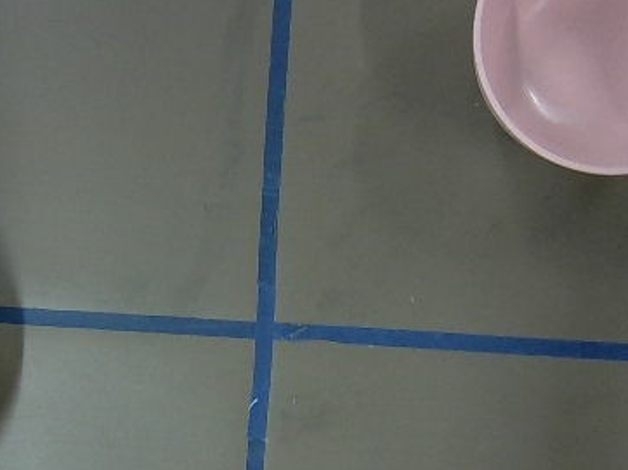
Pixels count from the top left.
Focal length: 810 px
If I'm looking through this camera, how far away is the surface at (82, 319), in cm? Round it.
45 cm.

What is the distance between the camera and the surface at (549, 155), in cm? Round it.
41 cm.

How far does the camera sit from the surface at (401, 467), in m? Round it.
0.46 m.

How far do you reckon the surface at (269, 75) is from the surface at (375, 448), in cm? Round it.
22 cm.

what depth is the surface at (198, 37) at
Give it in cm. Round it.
46 cm.

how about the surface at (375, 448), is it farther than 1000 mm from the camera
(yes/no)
No.

